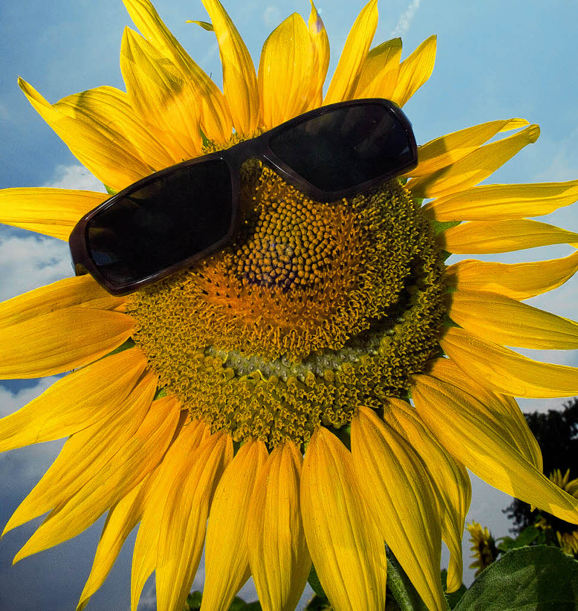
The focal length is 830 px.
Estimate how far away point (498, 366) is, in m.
0.343
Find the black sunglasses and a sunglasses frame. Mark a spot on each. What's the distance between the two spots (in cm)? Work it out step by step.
Black sunglasses: at (212, 191), depth ~ 31.9 cm
Sunglasses frame: at (234, 169), depth ~ 32.4 cm
Offset in the image plane ~ 1.2 cm
Depth offset = 32.4 - 31.9 = 0.5 cm
Straight-line distance = sqrt(offset in the image plane**2 + depth offset**2) = sqrt(1.2**2 + 0.5**2) = 1.3 cm
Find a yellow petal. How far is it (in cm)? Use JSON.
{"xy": [442, 480], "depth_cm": 31.6}
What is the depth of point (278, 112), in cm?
36.8
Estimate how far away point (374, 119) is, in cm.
33.1
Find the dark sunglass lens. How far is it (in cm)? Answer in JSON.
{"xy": [346, 147], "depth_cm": 32.9}
